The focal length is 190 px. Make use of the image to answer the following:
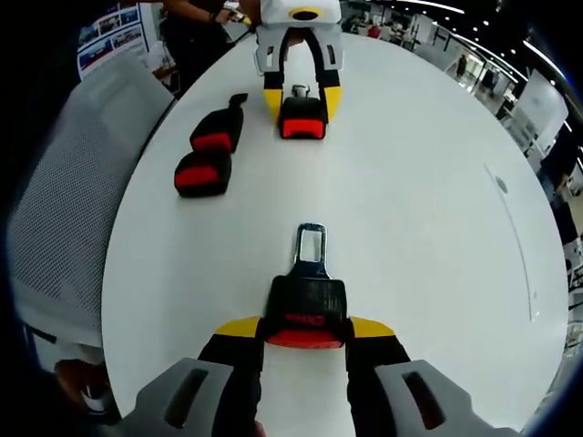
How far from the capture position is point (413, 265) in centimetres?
15.1

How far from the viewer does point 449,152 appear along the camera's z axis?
8.92 inches

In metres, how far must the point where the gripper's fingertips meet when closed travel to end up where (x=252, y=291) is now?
0.043

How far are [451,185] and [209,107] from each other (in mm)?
386

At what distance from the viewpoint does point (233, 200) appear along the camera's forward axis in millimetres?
175

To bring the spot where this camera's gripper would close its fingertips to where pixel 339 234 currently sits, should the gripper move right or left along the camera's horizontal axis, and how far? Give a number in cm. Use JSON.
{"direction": "right", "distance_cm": 3.2}

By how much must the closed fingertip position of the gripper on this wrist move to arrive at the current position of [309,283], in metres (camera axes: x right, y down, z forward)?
(0.004, -0.025, -0.007)

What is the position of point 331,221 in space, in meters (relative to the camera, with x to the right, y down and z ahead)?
(0.030, -0.004, 0.168)

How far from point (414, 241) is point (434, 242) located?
0.027m

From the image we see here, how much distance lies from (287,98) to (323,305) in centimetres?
23.3

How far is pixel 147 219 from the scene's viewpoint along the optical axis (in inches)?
6.51

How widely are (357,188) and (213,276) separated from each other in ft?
0.510

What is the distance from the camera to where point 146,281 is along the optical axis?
13.8 centimetres

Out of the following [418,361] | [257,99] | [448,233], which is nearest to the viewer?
[418,361]

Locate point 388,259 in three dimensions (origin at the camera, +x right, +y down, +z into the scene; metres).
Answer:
(0.079, 0.029, 0.154)

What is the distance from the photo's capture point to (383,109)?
0.260m

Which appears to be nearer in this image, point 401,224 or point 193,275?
point 193,275

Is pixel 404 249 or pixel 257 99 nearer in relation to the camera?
pixel 404 249

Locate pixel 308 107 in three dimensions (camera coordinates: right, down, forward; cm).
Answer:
(1.3, -13.6, 19.4)

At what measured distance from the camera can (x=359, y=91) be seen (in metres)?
0.286

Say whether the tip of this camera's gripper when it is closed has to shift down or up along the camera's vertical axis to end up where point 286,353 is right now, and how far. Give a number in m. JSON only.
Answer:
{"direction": "down", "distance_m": 0.033}

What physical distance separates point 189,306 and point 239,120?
201mm

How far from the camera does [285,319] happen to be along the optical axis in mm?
103

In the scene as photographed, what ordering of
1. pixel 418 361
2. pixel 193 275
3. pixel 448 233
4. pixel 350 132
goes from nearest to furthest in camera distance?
pixel 418 361, pixel 193 275, pixel 448 233, pixel 350 132

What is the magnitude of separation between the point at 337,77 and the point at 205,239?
0.760 feet

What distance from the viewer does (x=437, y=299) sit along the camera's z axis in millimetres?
136
